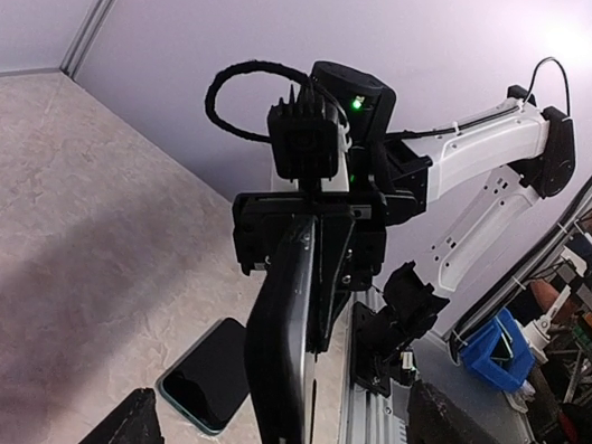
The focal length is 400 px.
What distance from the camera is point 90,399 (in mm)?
263

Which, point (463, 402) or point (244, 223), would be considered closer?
point (244, 223)

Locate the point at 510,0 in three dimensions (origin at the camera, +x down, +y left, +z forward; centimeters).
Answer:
(-39.6, -39.4, 56.6)

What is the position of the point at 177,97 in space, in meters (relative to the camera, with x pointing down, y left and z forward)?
(-0.239, 0.227, 0.713)

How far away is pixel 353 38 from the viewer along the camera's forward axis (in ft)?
2.086

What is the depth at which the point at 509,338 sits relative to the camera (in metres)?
0.805

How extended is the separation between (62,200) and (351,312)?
1.582 feet

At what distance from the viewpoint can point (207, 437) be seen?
30.7 centimetres

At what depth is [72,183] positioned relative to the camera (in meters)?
0.443

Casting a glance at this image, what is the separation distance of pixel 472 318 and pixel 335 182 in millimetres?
681

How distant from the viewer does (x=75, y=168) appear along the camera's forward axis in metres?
0.469

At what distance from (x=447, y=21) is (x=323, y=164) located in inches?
22.06

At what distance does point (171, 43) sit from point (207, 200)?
0.321m

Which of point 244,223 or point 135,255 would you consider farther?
point 135,255

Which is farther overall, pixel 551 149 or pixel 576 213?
pixel 576 213

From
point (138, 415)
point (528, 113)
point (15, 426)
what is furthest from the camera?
point (528, 113)

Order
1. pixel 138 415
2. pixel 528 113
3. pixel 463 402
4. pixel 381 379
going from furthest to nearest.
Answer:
pixel 463 402, pixel 381 379, pixel 528 113, pixel 138 415

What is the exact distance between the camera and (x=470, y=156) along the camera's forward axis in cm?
36.7

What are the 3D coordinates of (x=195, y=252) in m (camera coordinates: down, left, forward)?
(0.040, 0.133, 0.512)

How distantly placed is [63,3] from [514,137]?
0.746 m

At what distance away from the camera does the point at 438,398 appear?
82 mm

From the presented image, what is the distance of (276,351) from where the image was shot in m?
0.096

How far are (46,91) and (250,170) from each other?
0.407 m
